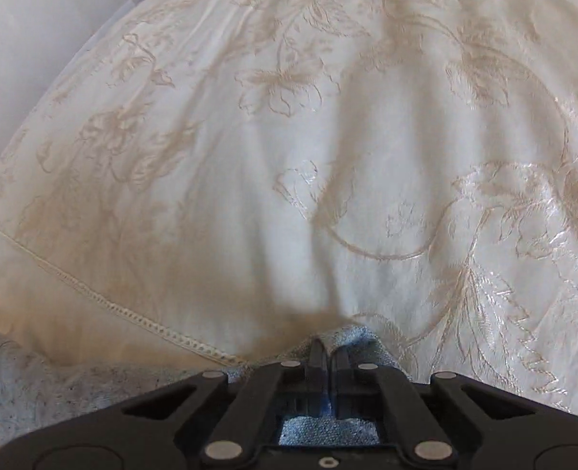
Query: Next: point (508, 101) or point (75, 202), which is closer to the camera?
Result: point (508, 101)
Query: Between the cream floral-embroidered bedspread at (369, 147) and point (335, 71), what's closest to the camera?
Result: the cream floral-embroidered bedspread at (369, 147)
Query: For this image, determine the depth of point (513, 119).
Result: approx. 0.164 m
